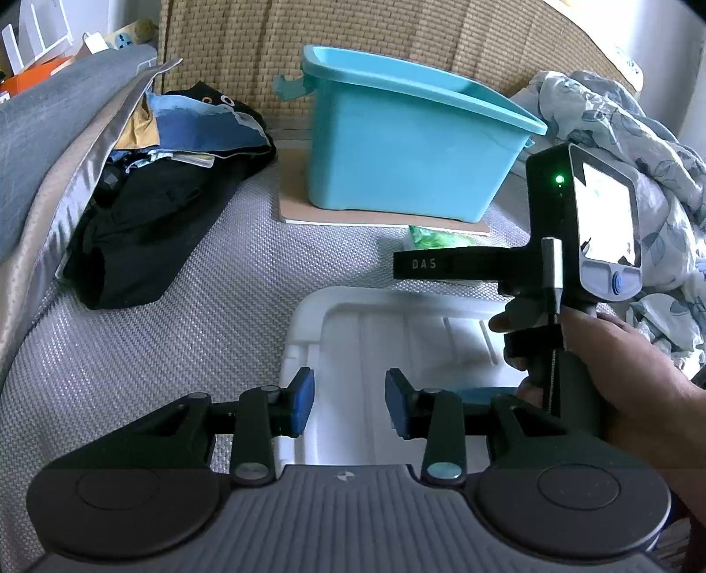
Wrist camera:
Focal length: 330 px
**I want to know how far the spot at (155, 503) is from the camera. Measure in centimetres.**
approximately 4.4 centimetres

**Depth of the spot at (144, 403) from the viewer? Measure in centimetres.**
approximately 16.7 centimetres

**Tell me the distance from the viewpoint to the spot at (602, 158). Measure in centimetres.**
approximately 34.0 centimetres

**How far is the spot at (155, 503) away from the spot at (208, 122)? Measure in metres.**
approximately 0.403 metres

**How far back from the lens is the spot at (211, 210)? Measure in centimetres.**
approximately 28.1 centimetres

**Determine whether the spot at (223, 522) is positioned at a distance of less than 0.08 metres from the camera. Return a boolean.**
true

